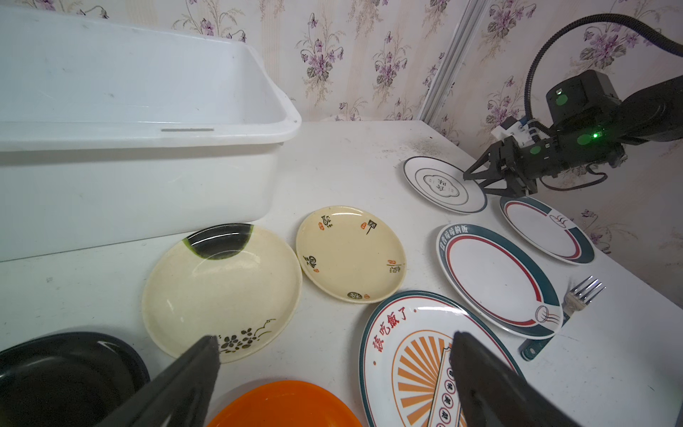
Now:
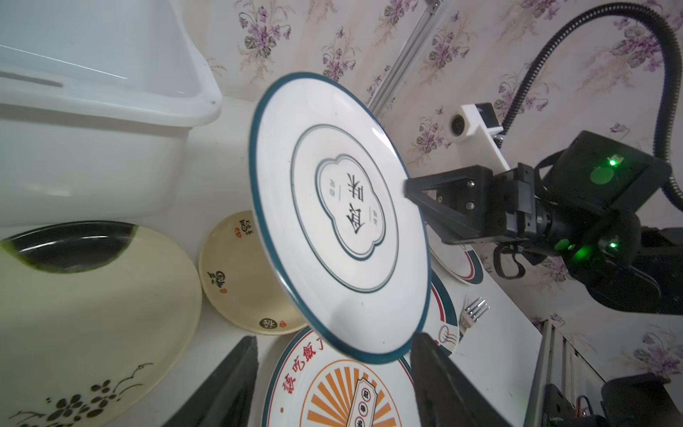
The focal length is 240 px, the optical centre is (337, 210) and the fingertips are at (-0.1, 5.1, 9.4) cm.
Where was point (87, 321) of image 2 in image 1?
[232, 290]
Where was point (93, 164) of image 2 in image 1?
[225, 182]
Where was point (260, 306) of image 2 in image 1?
[346, 282]
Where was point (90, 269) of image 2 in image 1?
[229, 256]
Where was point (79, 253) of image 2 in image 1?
[222, 245]
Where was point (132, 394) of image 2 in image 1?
[266, 337]
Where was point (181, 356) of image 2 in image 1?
[292, 315]
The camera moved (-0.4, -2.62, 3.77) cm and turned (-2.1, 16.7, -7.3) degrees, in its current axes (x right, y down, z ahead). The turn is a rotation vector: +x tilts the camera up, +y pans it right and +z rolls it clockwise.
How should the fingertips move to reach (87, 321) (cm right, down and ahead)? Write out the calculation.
Match in image 1: (232, 290)
Lens distortion: small
Without the rotation = (232, 290) rotated by (2.1, -16.7, 7.3) degrees = (124, 274)
Shift in y = 274 - 321 = -47 px
Pixels from centre = 274 - 210 = 64 px
Depth = (focal length × move down - pixels from centre × move ahead) / shift = (240 × (-2.62) - 64 × 3.77) / (-47) = (-628.8 - 241.28) / (-47) = -870.08 / (-47) = 18.5 cm
Right of the camera ≈ -19.3 cm
Down from the camera ≈ 8.0 cm
Offset = (right, down, depth) - fingertips = (-19.3, 8.0, 18.5) - (-0.1, 5.1, 9.4) = (-19.2, 2.9, 9.1) cm
Between the fingers? no
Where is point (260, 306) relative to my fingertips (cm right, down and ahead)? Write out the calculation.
Match in image 1: (346, 282)
Lens distortion: small
Without the rotation = (346, 282) rotated by (2.1, -16.7, 7.3) degrees = (266, 271)
Shift in y = 271 - 306 = -35 px
Pixels from centre = 271 - 210 = 61 px
Depth = (focal length × move down - pixels from centre × move ahead) / shift = (240 × (-2.62) - 61 × 3.77) / (-35) = (-628.8 - 229.97) / (-35) = -858.77 / (-35) = 24.5 cm
Right of the camera ≈ -7.8 cm
Down from the camera ≈ 9.1 cm
Offset = (right, down, depth) - fingertips = (-7.8, 9.1, 24.5) - (-0.1, 5.1, 9.4) = (-7.7, 4.0, 15.1) cm
Between the fingers? no
